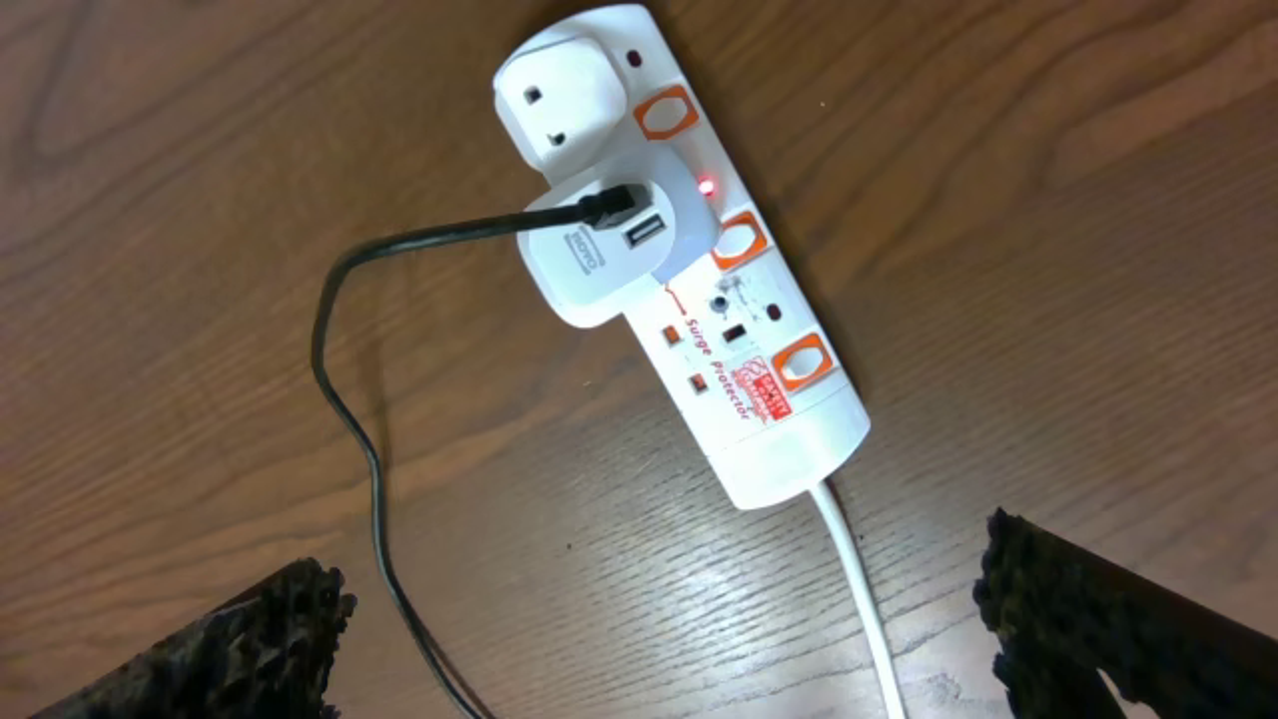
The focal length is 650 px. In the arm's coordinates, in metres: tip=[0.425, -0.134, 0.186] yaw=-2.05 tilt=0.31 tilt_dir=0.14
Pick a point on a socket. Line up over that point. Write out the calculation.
Socket: pixel (769, 380)
Where the gripper would land: (713, 372)
Offset right in the image ≈ 0.022 m
Offset up in the image ≈ -0.002 m
Image right, in the arm's axes = (cos(yaw), sin(yaw)) = (cos(-2.05), sin(-2.05)) = (-0.461, -0.887)
Image up, in the arm's axes = (-sin(yaw), cos(yaw)) = (0.887, -0.461)
Move = offset right × image right + offset up × image up = 0.022 × (-0.461, -0.887) + (-0.002) × (0.887, -0.461) = (-0.012, -0.019) m
Goal = tip + move = (0.425, -0.134) + (-0.012, -0.019) = (0.413, -0.153) m
Length of the move = √((-0.012)² + (-0.019)²) = 0.022 m
Lined up before the move (within 0.02 m)? 0.022 ≥ 0.02, so no
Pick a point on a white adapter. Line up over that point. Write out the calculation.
White adapter: pixel (590, 252)
Where the gripper would land: (713, 372)
Offset right in the image ≈ -0.041 m
Offset up in the image ≈ 0.047 m
Image right, in the arm's axes = (cos(yaw), sin(yaw)) = (cos(-2.05), sin(-2.05)) = (-0.461, -0.887)
Image up, in the arm's axes = (-sin(yaw), cos(yaw)) = (0.887, -0.461)
Move = offset right × image right + offset up × image up = -0.041 × (-0.461, -0.887) + 0.047 × (0.887, -0.461) = (0.061, 0.015) m
Goal = tip + move = (0.425, -0.134) + (0.061, 0.015) = (0.486, -0.119) m
Length of the move = √(0.061² + 0.015²) = 0.063 m
Lined up before the move (within 0.02 m)? 0.063 ≥ 0.02, so no
